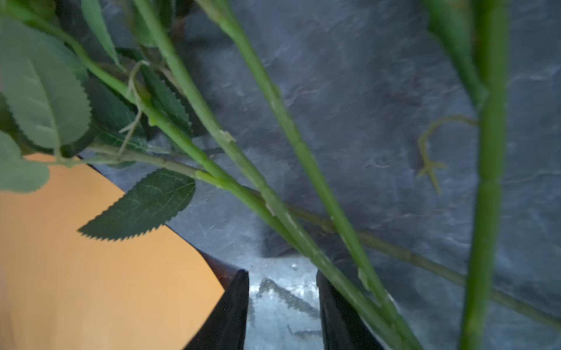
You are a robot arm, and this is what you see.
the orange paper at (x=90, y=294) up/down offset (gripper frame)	6.5 centimeters down
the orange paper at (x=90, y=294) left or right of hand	left
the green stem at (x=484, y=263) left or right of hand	right
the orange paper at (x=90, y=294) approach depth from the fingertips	3.6 centimeters
